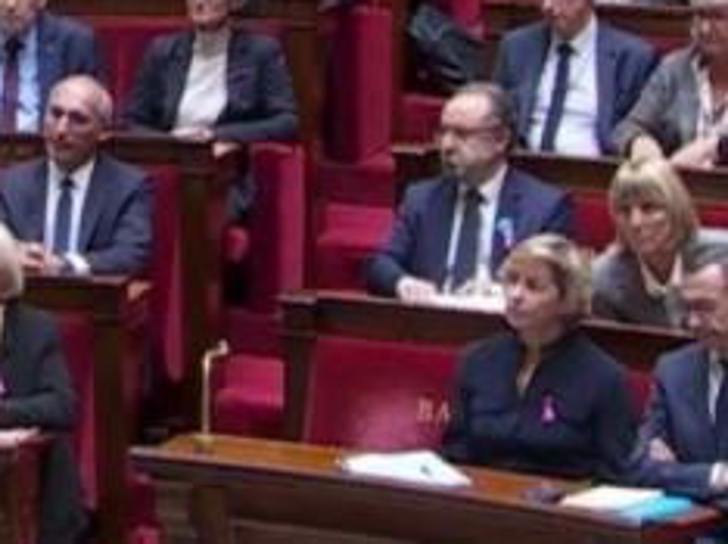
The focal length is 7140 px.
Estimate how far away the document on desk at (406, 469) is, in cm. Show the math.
Opposite edges: (341, 464), (470, 480)
Physical span: about 14.1 cm
Span in the image = sqrt((470 - 341)^2 + (480 - 464)^2) = 130 px
Depth = focal length * physical span / span in the image = 7140 * 14.1 / 130 = 774.4 cm
